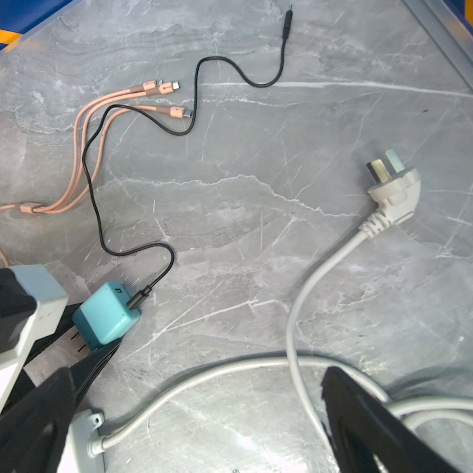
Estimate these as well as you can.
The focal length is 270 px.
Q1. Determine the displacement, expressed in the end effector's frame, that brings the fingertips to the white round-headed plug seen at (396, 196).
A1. Measured from the fingertips in the tool frame, the white round-headed plug seen at (396, 196) lies 0.141 meters right, 0.023 meters up and 0.119 meters forward.

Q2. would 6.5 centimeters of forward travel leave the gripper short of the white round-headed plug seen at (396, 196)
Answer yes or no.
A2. Yes.

